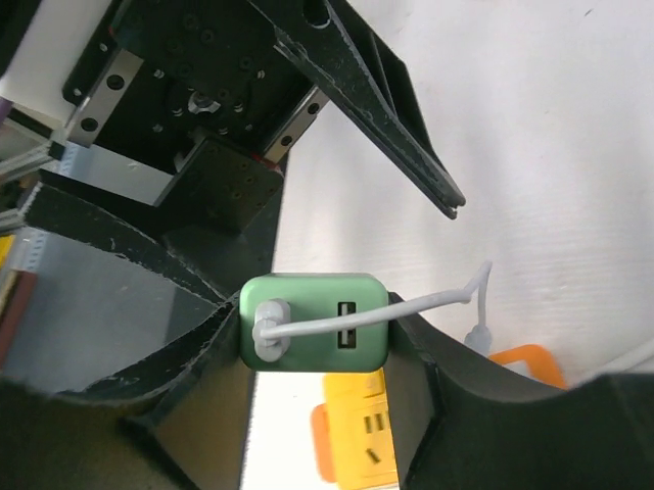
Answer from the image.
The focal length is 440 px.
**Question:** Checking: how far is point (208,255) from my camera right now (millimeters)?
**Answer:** roughly 202 mm

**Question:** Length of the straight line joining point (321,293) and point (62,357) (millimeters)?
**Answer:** roughly 530 mm

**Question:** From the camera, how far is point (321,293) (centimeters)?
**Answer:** roughly 12.1 cm

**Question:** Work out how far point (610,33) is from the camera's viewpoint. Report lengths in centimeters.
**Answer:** roughly 31.9 cm

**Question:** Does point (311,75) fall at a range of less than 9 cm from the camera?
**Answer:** no

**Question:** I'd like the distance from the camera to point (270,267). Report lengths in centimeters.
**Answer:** roughly 40.4 cm

